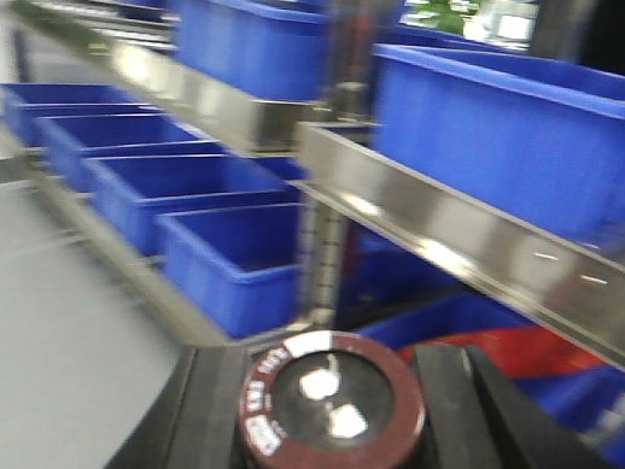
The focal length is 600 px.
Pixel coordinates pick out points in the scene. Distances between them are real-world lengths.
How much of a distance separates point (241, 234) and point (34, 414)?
0.658 metres

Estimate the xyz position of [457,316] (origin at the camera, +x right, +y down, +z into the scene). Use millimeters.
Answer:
(325, 183, 1327)

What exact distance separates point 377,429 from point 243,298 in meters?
1.163

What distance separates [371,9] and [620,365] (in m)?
0.635

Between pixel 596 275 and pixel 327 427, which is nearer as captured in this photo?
pixel 327 427

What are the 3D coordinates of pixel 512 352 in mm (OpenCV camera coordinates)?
(391, 232, 1165)

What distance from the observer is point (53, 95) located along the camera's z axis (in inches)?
85.41

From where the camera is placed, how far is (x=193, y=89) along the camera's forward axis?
1145 mm

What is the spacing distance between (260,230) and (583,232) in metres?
0.993

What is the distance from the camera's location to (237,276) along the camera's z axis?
4.013 ft

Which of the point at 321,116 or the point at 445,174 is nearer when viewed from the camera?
the point at 445,174

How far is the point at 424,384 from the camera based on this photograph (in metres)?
0.102

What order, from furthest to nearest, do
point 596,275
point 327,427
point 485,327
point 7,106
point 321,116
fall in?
point 7,106 → point 485,327 → point 321,116 → point 596,275 → point 327,427

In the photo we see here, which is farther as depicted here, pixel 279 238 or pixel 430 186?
pixel 279 238

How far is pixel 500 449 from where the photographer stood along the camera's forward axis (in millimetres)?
89

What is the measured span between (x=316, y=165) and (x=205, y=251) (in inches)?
17.81

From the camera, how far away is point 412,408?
0.322ft

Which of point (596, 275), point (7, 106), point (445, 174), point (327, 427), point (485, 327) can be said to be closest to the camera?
point (327, 427)

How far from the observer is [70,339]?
5.650 feet

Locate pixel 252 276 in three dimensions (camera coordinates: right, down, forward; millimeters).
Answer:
(-122, 87, 1231)

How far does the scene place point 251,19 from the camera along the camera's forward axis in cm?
101.5

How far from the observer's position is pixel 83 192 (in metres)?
1.763

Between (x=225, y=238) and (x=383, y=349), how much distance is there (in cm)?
143.4
